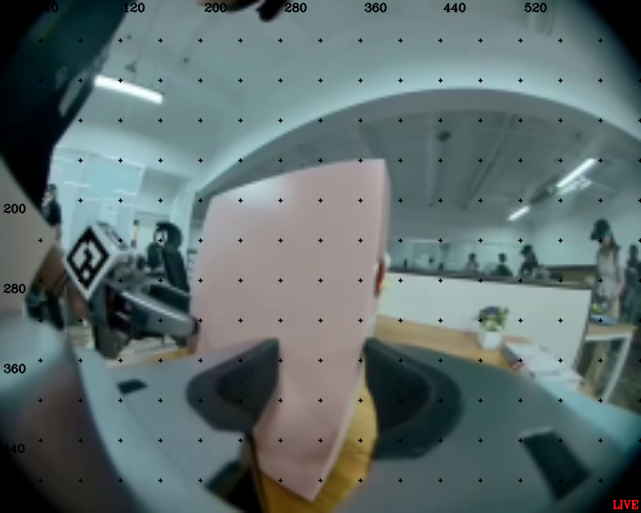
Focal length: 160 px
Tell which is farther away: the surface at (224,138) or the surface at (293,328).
surface at (224,138)
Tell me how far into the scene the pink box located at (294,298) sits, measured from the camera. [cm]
10.3
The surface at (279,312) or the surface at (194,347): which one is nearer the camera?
surface at (279,312)
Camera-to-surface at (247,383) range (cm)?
6.0
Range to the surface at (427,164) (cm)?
315.9
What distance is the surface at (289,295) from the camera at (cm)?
10.4
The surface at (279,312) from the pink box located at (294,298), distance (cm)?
1.5
